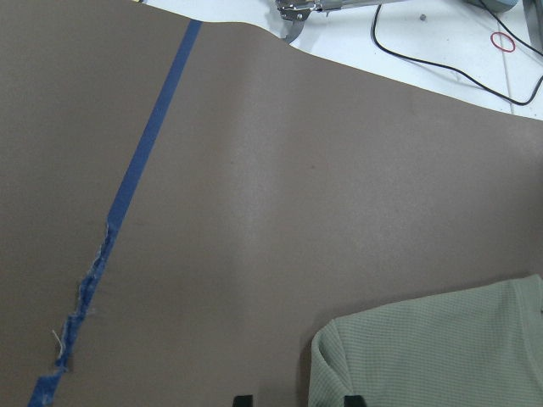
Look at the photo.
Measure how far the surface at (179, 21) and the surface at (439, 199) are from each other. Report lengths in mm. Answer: 266 mm
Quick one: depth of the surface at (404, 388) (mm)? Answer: 248 mm
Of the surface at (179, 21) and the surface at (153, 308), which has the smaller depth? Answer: the surface at (153, 308)
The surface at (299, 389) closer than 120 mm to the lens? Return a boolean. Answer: false
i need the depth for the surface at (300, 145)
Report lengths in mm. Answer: 312 mm
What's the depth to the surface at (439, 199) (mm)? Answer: 320 mm
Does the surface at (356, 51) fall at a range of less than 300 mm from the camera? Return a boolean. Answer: false
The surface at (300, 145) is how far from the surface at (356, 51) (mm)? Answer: 291 mm
